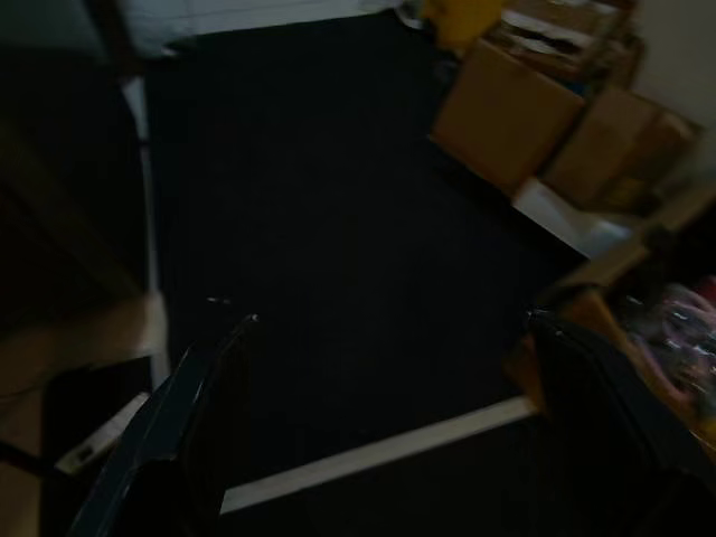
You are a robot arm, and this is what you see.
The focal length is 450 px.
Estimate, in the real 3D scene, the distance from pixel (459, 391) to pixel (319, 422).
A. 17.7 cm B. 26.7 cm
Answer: B
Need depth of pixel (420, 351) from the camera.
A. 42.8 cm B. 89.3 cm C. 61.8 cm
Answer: B
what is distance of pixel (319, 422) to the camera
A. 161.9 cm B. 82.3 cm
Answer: B
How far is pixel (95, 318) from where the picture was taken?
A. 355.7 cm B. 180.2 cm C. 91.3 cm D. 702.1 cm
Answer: C
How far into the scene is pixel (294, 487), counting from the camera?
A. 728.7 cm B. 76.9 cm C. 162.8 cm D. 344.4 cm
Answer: B
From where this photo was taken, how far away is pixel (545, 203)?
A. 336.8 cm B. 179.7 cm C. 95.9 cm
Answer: C
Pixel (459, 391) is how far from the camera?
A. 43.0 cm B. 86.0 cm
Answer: B
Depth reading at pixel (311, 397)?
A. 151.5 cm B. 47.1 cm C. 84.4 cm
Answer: C
